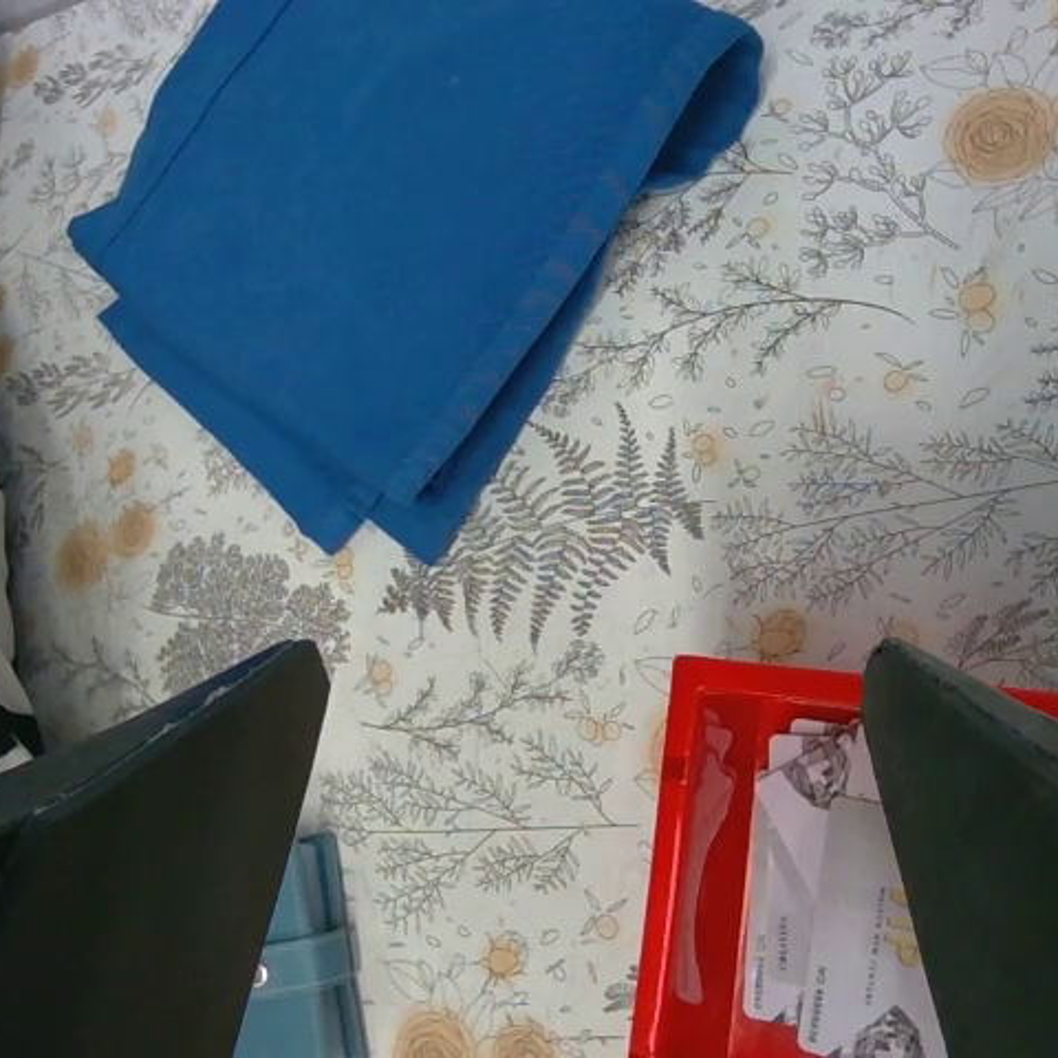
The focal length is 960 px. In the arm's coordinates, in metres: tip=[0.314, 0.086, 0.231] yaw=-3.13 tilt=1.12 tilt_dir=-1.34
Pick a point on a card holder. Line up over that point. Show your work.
Card holder: at (300, 1001)
Going straight down, the gripper lands at: (795, 690)
Gap right in the image ~ -0.220 m
Gap up in the image ~ -0.121 m
Image right, in the arm's axes = (cos(yaw), sin(yaw)) = (cos(-3.13), sin(-3.13)) = (-1.000, -0.012)
Image up, in the arm's axes = (-sin(yaw), cos(yaw)) = (0.012, -1.000)
Move = gap right * image right + gap up * image up = -0.220 * (-1.000, -0.012) + (-0.121) * (0.012, -1.000) = (0.219, 0.124) m
Target = tip + move = (0.314, 0.086) + (0.219, 0.124) = (0.533, 0.210) m
Length of the move = sqrt(0.219**2 + 0.124**2) = 0.252 m
Lined up before the move (within 0.02 m)? 0.252 >= 0.02, so no
